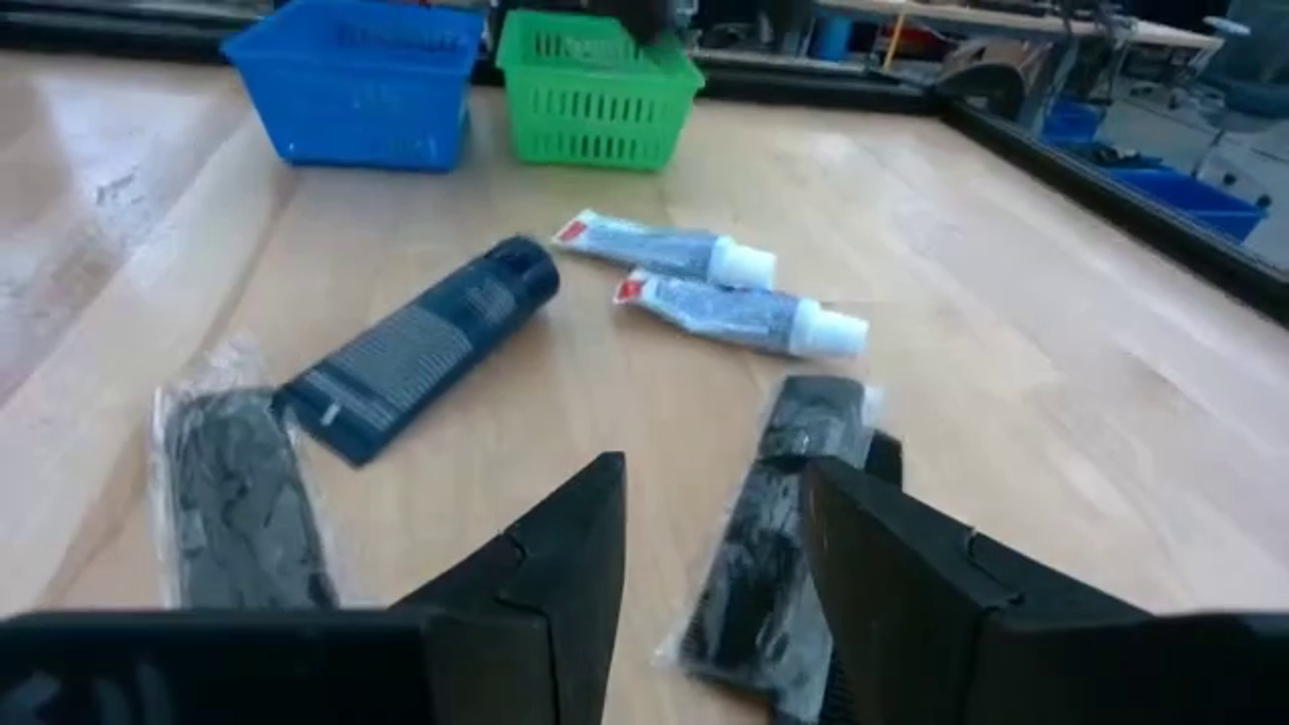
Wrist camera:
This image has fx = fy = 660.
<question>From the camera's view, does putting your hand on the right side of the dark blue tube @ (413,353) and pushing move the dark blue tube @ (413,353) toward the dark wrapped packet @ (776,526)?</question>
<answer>no</answer>
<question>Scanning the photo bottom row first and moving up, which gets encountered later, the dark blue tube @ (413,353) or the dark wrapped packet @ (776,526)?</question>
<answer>the dark blue tube</answer>
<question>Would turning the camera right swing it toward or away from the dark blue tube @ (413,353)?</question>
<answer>away from</answer>
